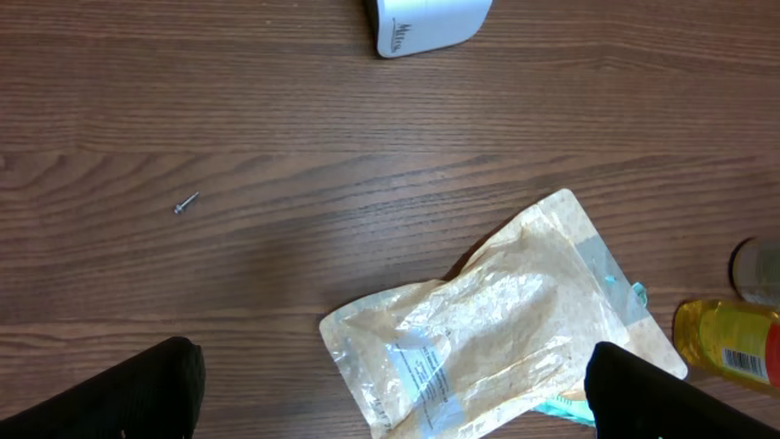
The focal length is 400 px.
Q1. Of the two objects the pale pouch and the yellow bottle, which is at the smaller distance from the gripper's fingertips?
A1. the pale pouch

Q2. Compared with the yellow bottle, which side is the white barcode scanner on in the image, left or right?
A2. left

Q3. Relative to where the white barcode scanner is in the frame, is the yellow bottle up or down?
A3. down

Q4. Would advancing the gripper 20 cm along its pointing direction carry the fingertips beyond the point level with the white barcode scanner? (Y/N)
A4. N

